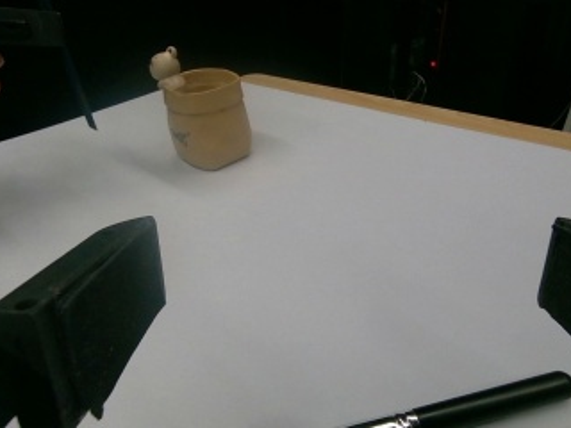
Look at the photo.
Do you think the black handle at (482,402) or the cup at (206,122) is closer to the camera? black handle
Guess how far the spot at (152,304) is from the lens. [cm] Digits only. 8.4
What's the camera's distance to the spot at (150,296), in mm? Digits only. 83
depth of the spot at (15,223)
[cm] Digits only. 33.2
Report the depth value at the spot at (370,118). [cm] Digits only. 45.0
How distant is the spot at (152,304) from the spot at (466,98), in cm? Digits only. 186.1
